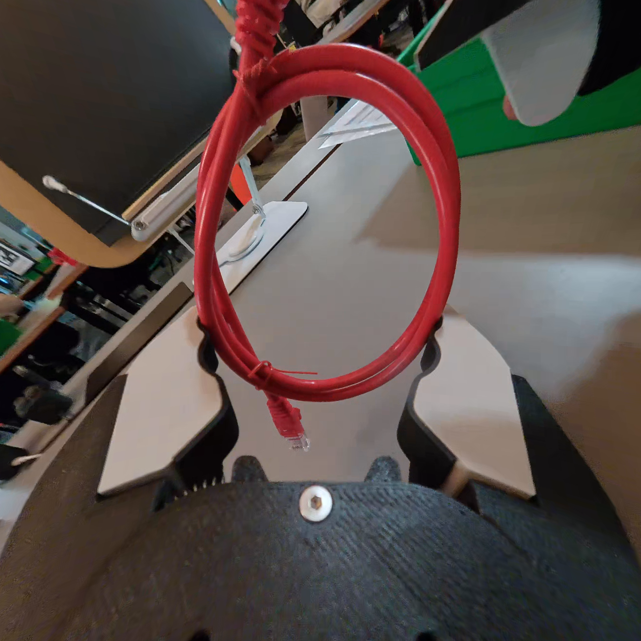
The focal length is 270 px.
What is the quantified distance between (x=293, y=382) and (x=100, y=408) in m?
0.068

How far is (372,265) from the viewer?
27.9 cm

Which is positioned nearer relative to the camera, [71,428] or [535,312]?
[535,312]

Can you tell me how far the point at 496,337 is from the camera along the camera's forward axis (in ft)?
0.574

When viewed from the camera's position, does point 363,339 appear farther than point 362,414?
Yes

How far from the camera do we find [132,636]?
37 millimetres

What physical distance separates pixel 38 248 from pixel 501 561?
5014 millimetres

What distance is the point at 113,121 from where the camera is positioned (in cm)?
29.6

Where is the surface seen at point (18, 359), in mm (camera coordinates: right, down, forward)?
(-1512, 195, 1347)

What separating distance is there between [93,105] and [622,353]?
49.5 centimetres

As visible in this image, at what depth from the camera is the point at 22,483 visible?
40.2cm

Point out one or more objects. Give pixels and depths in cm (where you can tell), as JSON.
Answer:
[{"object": "bench", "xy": [347, 277], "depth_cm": 28.9}, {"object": "red cable coil", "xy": [326, 215]}]

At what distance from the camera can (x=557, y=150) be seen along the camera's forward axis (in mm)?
240

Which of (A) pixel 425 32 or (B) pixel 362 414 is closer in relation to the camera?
(B) pixel 362 414

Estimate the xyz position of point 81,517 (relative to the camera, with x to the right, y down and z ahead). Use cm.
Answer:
(-4.6, 3.8, 5.2)

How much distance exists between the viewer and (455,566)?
0.140ft

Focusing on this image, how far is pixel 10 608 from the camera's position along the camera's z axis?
4.2cm

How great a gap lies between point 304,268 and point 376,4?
2.374 meters
